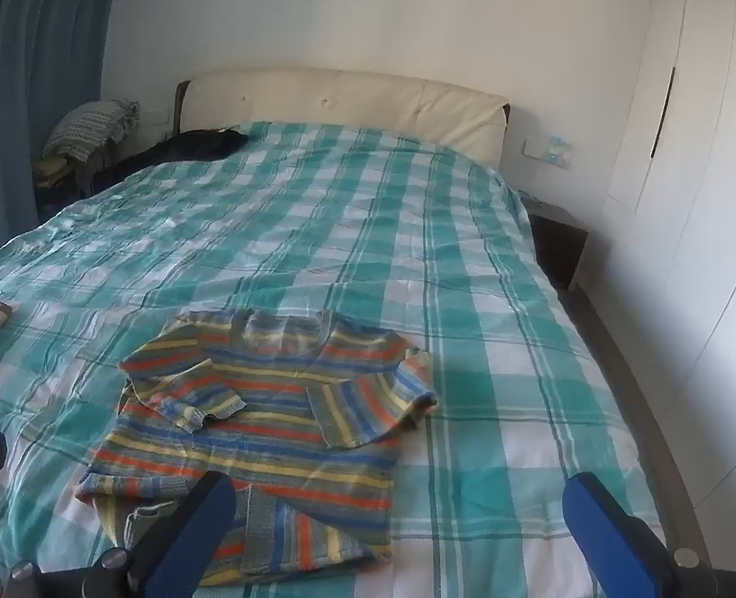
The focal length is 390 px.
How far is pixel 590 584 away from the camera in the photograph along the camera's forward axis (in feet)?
0.847

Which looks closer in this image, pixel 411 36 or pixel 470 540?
pixel 470 540

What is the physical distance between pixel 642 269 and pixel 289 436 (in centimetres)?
156.3

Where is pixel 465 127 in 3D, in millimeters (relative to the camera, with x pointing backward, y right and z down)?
(-1591, 419, -793)

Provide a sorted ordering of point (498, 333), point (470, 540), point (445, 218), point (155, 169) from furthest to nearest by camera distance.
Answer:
point (155, 169)
point (445, 218)
point (498, 333)
point (470, 540)

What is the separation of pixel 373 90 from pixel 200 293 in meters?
1.359

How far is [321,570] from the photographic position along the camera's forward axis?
277 mm

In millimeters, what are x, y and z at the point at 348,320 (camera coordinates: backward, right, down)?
(-593, -30, 32)

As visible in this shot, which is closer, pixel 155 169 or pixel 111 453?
pixel 111 453

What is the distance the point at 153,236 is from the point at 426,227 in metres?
0.770

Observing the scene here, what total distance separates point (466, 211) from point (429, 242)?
378mm

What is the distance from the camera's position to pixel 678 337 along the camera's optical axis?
3.352ft

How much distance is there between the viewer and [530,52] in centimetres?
152.2

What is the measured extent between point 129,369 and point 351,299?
38.4cm

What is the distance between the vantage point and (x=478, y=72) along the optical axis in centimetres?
162.3

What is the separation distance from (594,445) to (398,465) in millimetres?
277

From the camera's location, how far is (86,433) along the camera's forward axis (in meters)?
0.372

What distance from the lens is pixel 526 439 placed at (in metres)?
0.437

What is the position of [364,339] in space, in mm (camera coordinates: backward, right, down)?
(-576, -6, 61)

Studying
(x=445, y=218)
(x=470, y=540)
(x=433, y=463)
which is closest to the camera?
(x=470, y=540)

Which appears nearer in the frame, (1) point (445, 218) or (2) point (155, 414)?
(2) point (155, 414)

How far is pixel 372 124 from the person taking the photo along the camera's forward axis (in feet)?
5.339

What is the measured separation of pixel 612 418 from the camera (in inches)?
18.62
